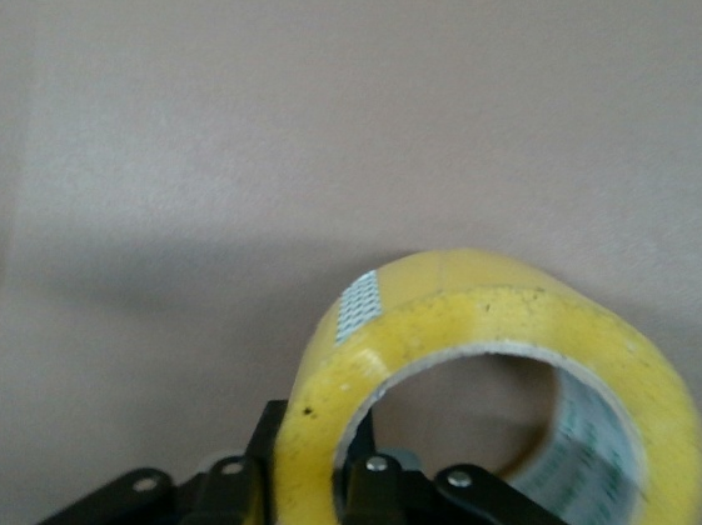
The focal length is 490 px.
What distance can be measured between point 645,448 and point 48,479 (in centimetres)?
23.3

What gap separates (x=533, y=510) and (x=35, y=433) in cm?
21.3

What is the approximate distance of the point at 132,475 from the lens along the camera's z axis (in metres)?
0.111

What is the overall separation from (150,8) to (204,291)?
0.123m

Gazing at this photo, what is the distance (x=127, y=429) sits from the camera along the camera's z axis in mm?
208

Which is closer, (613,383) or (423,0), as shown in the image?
(613,383)

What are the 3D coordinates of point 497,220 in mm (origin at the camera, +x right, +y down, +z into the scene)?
(56, -16, 186)

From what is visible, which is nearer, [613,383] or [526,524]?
[526,524]

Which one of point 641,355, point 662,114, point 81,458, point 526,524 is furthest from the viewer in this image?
point 81,458

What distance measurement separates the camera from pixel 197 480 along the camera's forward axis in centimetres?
12.2

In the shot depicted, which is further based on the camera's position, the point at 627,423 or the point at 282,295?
the point at 282,295

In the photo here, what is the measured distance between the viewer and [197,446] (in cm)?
20.3

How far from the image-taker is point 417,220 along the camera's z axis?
7.47 inches

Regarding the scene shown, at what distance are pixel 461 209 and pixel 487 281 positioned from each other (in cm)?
7.1

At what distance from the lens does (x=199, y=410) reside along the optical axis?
0.203m

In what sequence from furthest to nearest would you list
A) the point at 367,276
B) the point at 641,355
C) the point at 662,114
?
1. the point at 662,114
2. the point at 367,276
3. the point at 641,355

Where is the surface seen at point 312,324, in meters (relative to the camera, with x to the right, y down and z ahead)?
(-0.016, 0.025, 0.195)

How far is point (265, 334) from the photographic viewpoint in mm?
198

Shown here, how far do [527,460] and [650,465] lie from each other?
0.062 metres

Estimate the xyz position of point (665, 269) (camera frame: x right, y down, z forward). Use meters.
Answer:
(0.114, 0.002, 0.175)

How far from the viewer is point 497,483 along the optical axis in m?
0.109

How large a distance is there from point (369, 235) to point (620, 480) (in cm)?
11.3

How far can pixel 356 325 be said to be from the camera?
124 mm
